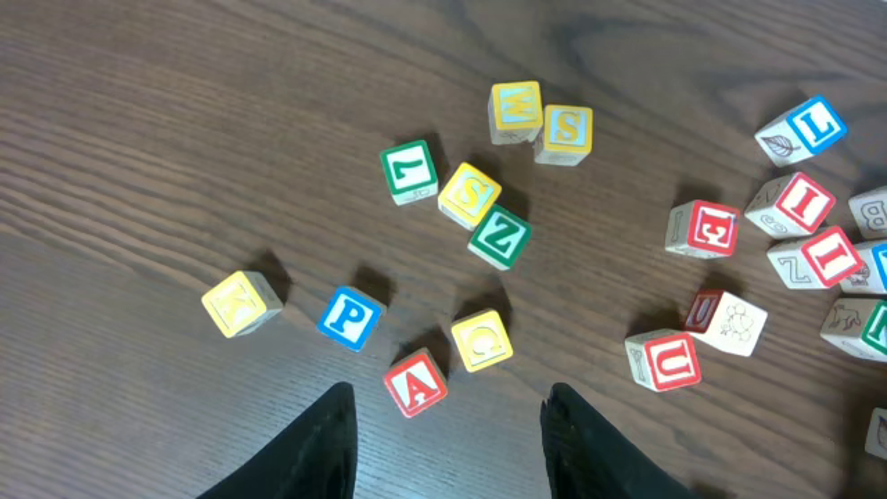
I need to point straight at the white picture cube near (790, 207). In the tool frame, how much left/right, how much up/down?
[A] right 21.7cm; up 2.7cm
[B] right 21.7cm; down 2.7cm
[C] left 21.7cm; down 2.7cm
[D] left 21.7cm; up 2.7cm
B
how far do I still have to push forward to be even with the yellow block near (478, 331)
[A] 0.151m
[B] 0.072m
A
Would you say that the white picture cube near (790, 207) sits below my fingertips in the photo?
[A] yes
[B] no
B
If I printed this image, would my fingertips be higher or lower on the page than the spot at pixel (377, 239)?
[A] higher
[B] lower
B
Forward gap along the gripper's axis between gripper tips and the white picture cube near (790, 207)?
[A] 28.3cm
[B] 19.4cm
B
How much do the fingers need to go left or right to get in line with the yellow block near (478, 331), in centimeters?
Right 2.0cm.
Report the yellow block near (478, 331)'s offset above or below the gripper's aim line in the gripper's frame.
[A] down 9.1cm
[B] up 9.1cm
A
